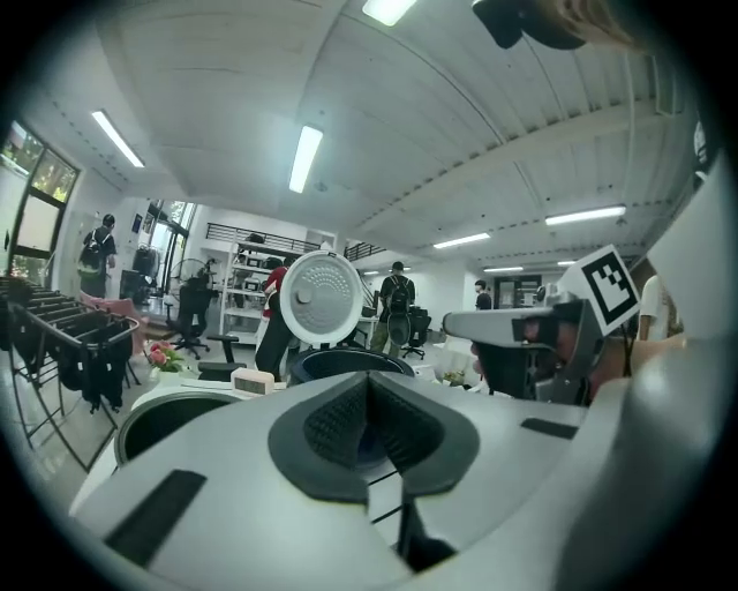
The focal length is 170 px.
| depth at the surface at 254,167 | 6.5ft |
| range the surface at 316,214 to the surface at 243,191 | 5.1ft |
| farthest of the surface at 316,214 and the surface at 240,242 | the surface at 316,214 |
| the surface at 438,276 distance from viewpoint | 16.9ft |
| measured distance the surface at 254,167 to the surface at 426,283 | 16.9ft |
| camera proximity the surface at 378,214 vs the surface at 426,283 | the surface at 378,214 |
